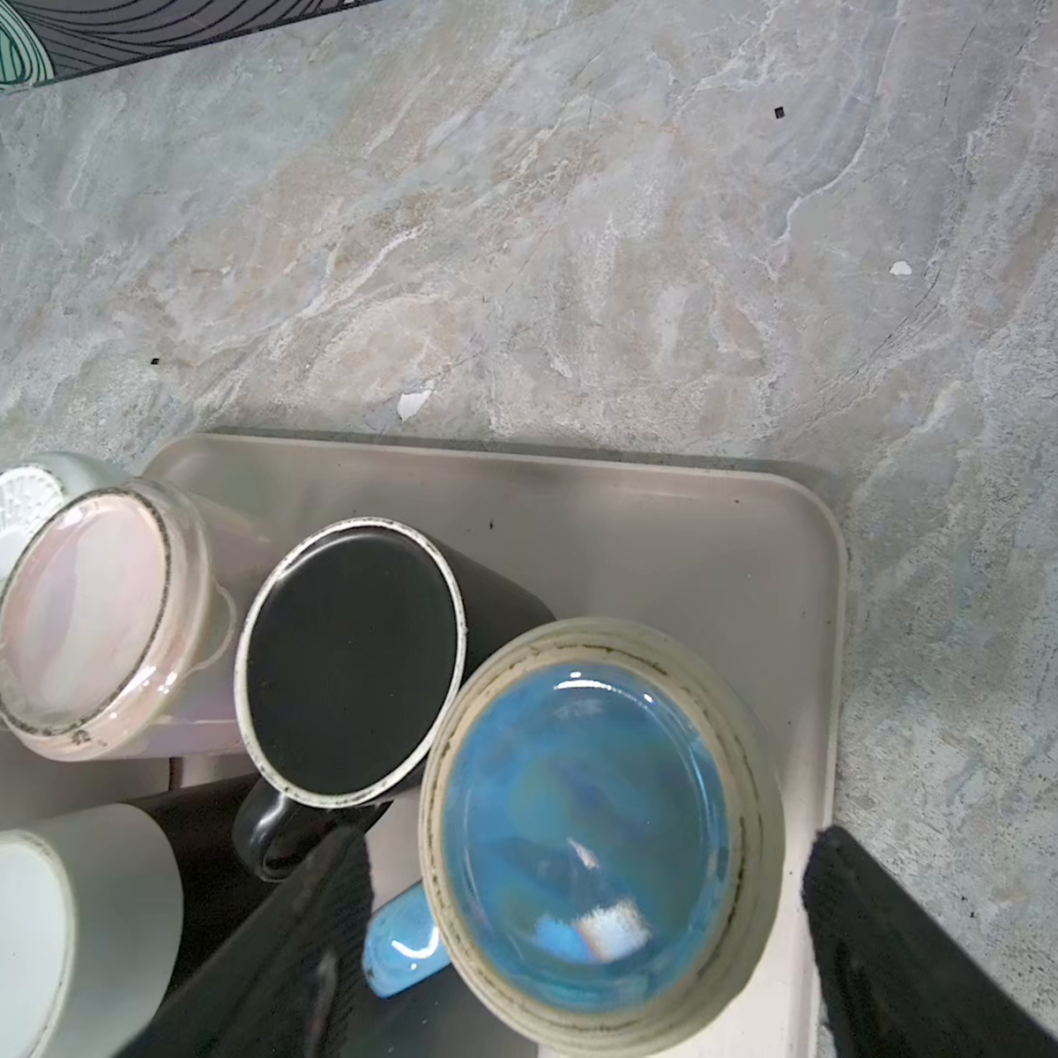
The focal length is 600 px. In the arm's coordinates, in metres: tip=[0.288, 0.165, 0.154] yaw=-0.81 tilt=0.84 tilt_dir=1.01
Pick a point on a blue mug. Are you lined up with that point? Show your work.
Blue mug: at (592, 897)
Where the gripper would land if lowered vertically: (624, 835)
Offset right in the image ≈ -0.007 m
Offset up in the image ≈ -0.012 m
Image right, in the arm's axes = (cos(yaw), sin(yaw)) = (cos(-0.81), sin(-0.81)) = (0.689, -0.724)
Image up, in the arm's axes = (-sin(yaw), cos(yaw)) = (0.724, 0.689)
Move = offset right · image right + offset up · image up = -0.007 · (0.689, -0.724) + (-0.012) · (0.724, 0.689) = (-0.014, -0.003) m
Target = tip + move = (0.288, 0.165) + (-0.014, -0.003) = (0.274, 0.162) m
Length of the move = √((-0.014)² + (-0.003)²) = 0.014 m
Lined up (within 0.02 m)? 0.014 < 0.02, so yes
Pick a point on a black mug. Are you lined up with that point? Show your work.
Black mug: at (380, 614)
Where the gripper would land if lowered vertically: (624, 835)
Offset right in the image ≈ -0.080 m
Offset up in the image ≈ 0.051 m
Image right, in the arm's axes = (cos(yaw), sin(yaw)) = (cos(-0.81), sin(-0.81)) = (0.689, -0.724)
Image up, in the arm's axes = (-sin(yaw), cos(yaw)) = (0.724, 0.689)
Move = offset right · image right + offset up · image up = -0.080 · (0.689, -0.724) + 0.051 · (0.724, 0.689) = (-0.018, 0.093) m
Target = tip + move = (0.288, 0.165) + (-0.018, 0.093) = (0.270, 0.258) m
Length of the move = √((-0.018)² + 0.093²) = 0.095 m
Lined up (within 0.02 m)? 0.095 ≥ 0.02, so no
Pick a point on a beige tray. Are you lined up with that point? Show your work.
Beige tray: at (710, 556)
Where the gripper would land if lowered vertically: (624, 835)
Offset right in the image ≈ 0.016 m
Offset up in the image ≈ 0.090 m
Image right, in the arm's axes = (cos(yaw), sin(yaw)) = (cos(-0.81), sin(-0.81)) = (0.689, -0.724)
Image up, in the arm's axes = (-sin(yaw), cos(yaw)) = (0.724, 0.689)
Move = offset right · image right + offset up · image up = 0.016 · (0.689, -0.724) + 0.090 · (0.724, 0.689) = (0.076, 0.050) m
Target = tip + move = (0.288, 0.165) + (0.076, 0.050) = (0.364, 0.215) m
Length of the move = √(0.076² + 0.050²) = 0.091 m
Lined up (within 0.02 m)? 0.091 ≥ 0.02, so no
